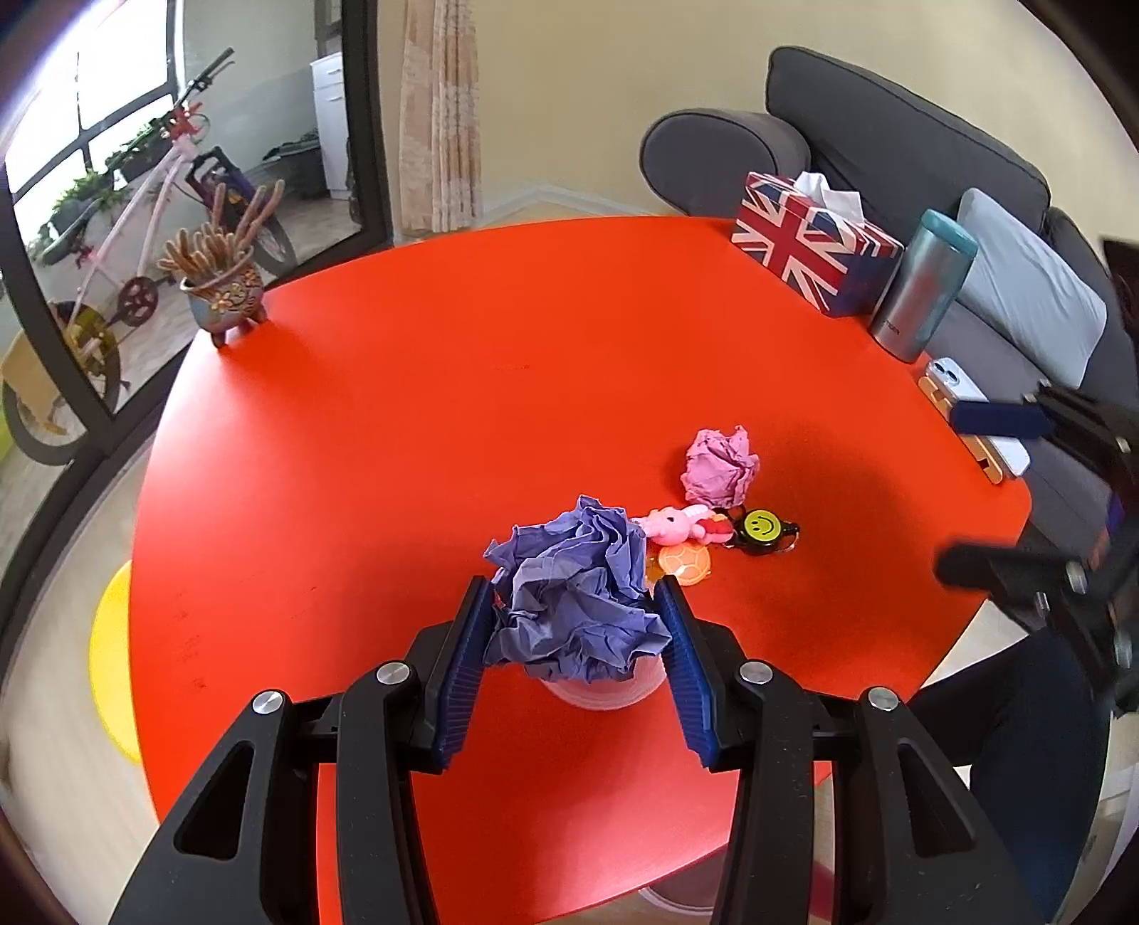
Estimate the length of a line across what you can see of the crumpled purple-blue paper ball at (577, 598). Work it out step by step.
Real size ≈ 4.7 cm
Edges: (576, 501), (579, 681)
Size in pixels = √((579 − 576)² + (681 − 501)²) = 180 px
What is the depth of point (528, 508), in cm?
22.1
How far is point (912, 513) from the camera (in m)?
0.24
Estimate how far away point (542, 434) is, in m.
0.25
